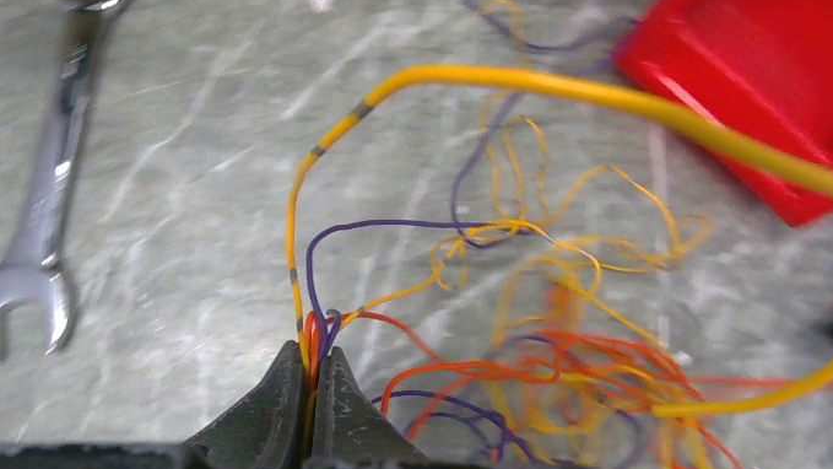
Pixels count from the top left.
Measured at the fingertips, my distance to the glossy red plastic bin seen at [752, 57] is 29.5 cm.
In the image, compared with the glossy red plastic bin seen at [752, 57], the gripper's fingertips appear lower.
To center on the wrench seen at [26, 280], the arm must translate left.
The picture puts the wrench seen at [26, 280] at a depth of 25.1 cm.
